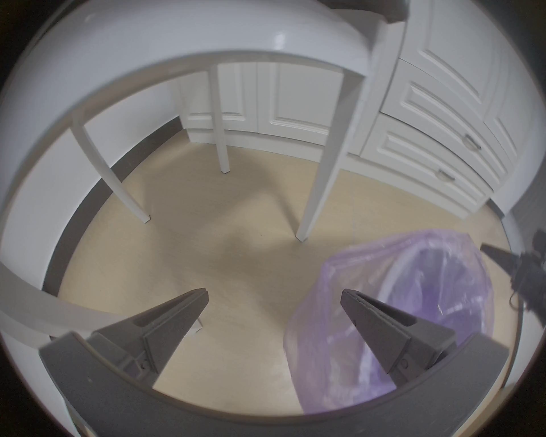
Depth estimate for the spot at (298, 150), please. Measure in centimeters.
55.9cm.
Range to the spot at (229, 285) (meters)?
0.309m.
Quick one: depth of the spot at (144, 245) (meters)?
0.347m.
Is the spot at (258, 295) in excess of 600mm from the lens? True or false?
False.
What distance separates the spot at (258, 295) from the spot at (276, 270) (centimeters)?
7.0cm.
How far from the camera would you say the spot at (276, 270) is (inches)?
13.1in.
